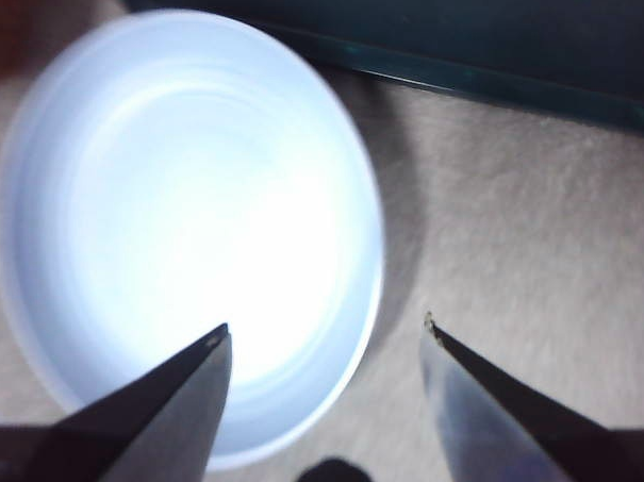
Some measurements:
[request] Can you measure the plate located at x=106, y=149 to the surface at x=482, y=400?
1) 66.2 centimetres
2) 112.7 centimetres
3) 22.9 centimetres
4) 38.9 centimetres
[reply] 3) 22.9 centimetres
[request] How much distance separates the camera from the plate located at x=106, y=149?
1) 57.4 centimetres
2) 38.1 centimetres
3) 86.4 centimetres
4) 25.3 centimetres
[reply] 4) 25.3 centimetres
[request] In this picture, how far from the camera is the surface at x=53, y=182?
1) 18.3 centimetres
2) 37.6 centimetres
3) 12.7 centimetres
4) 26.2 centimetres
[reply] 4) 26.2 centimetres
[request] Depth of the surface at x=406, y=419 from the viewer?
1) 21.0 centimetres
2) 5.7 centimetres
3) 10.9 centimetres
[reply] 1) 21.0 centimetres
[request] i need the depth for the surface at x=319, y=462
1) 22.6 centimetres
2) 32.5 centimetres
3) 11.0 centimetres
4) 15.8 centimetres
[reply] 1) 22.6 centimetres
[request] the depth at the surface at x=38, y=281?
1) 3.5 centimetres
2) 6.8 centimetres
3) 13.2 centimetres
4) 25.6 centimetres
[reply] 4) 25.6 centimetres
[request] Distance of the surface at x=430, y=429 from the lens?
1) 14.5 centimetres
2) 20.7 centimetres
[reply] 2) 20.7 centimetres
